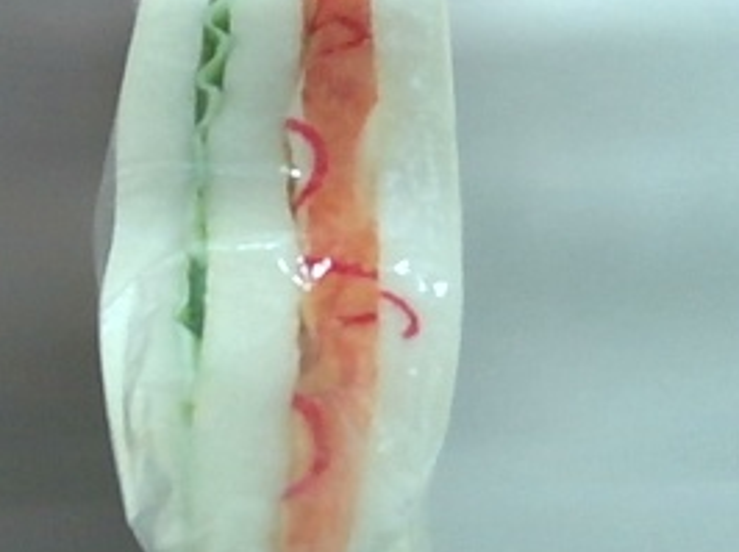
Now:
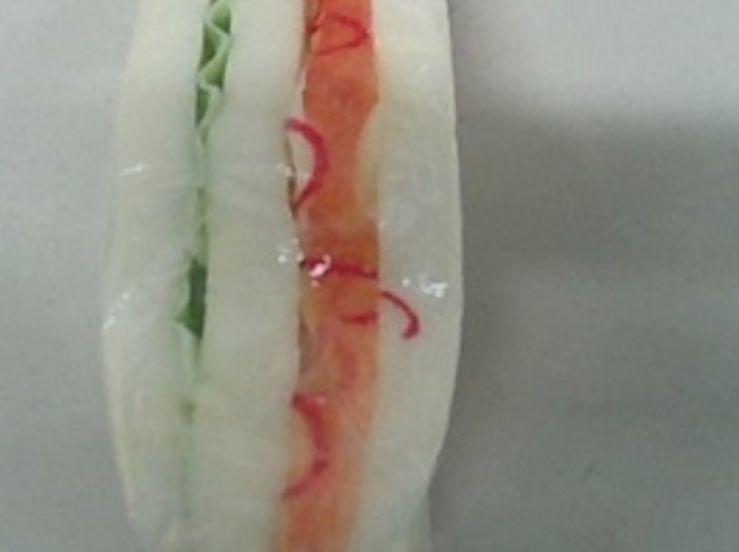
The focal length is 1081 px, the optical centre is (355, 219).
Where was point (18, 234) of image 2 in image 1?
[578, 263]
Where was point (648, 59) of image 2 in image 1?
out of view
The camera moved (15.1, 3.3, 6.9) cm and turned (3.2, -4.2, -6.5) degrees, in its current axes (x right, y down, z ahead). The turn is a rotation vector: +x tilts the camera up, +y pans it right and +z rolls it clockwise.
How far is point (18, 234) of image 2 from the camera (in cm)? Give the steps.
In image 1: (578, 263)
Lens distortion: small
Without the rotation = (578, 263) rotated by (-3.2, 4.2, 6.5) degrees = (653, 355)
Disparity in x = 653 - 18 = 635 px
Pixels from centre = 653 - 355 = 298 px
Depth = (focal length * move right - pixels from centre * move ahead) / disparity = (1081 * 15.1 - 298 * 6.9) / 635 = (16323.1 - 2056.2) / 635 = 14266.9 / 635 = 22.5 cm
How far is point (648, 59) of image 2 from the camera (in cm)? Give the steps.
In image 1: out of view, so can't triangulate
Estimated depth ~ 20.7 cm
